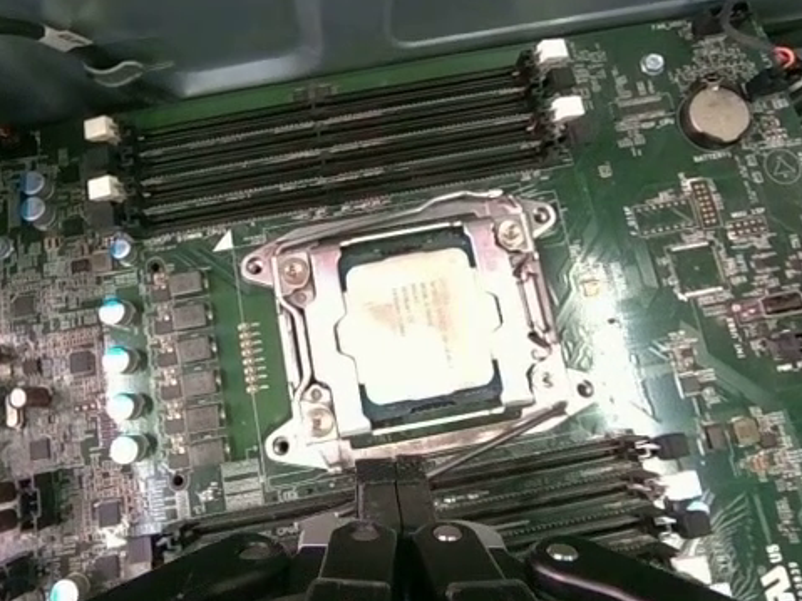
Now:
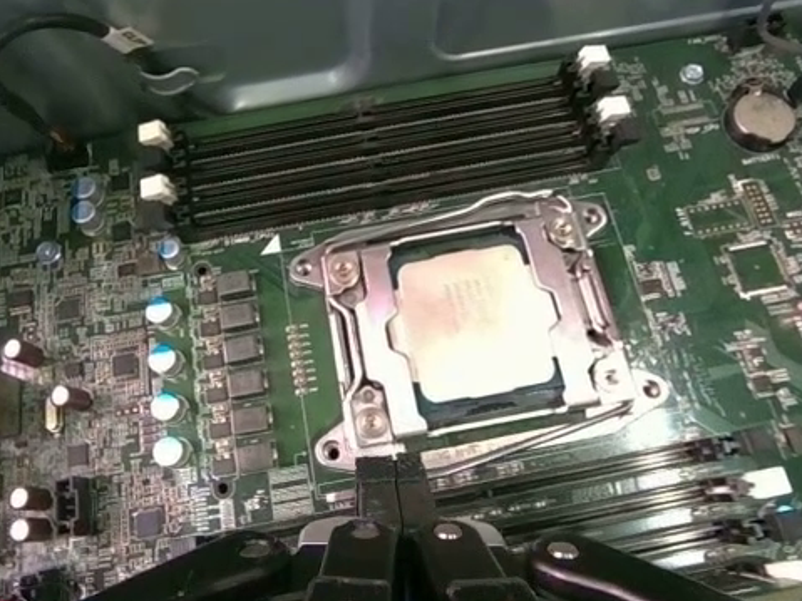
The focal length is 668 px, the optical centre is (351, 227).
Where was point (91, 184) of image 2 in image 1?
[39, 180]
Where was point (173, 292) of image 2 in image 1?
[126, 289]
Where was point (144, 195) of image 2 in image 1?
[93, 196]
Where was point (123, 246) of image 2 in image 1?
[75, 241]
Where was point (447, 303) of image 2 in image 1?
[394, 307]
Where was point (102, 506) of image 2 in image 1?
[65, 498]
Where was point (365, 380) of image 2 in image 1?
[313, 381]
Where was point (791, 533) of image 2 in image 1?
[696, 531]
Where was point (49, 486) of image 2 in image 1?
[13, 480]
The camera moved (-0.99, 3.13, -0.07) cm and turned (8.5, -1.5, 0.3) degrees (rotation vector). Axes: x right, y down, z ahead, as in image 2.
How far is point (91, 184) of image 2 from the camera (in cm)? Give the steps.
Same point in image 1: (39, 180)
Lens distortion: small
Without the rotation = (39, 180) rotated by (-8.5, 1.5, -0.3) degrees = (60, 281)
Disparity in y = 281 - 184 = 97 px
Pixels from centre = 281 - 227 = 54 px
Depth = (focal length × move down - pixels from centre × move ahead) / disparity = (668 × 3.13 - 54 × (-0.07)) / 97 = (2090.84 - (-3.78)) / 97 = 2094.62 / 97 = 21.6 cm
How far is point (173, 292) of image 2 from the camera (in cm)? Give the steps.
Same point in image 1: (126, 289)
Lens distortion: small
Without the rotation = (126, 289) rotated by (-8.5, 1.5, -0.3) degrees = (141, 391)
Disparity in y = 391 - 292 = 99 px
Pixels from centre = 391 - 227 = 164 px
Depth = (focal length × move down - pixels from centre × move ahead) / disparity = (668 × 3.13 - 164 × (-0.07)) / 99 = (2090.84 - (-11.48)) / 99 = 2102.32 / 99 = 21.2 cm
